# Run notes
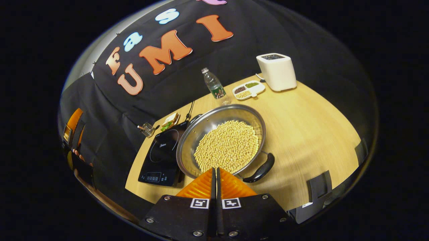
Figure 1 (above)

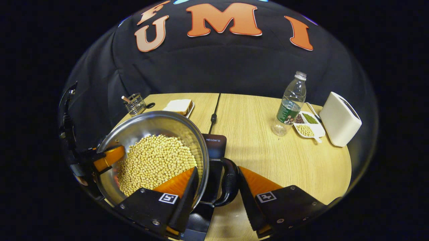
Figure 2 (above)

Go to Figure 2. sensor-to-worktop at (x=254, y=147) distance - 29 centimetres.
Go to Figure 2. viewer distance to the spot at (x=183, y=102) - 41 centimetres.
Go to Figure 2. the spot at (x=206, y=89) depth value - 58 centimetres.
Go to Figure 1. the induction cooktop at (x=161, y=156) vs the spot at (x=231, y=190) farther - The induction cooktop at (x=161, y=156).
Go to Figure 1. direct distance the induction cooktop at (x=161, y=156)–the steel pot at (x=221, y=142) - 26 centimetres.
